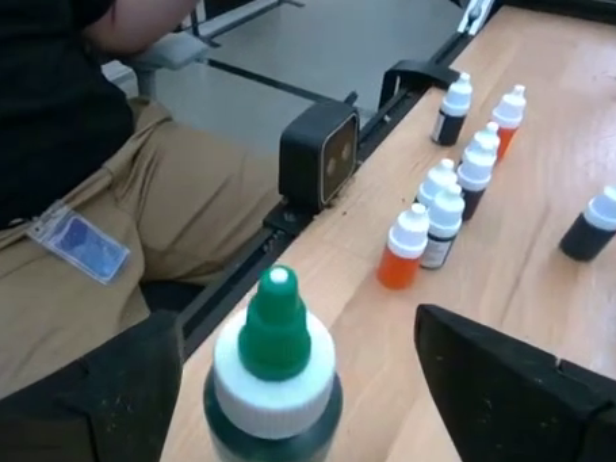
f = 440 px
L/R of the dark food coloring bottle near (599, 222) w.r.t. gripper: right
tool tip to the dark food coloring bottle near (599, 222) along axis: 4.6 in
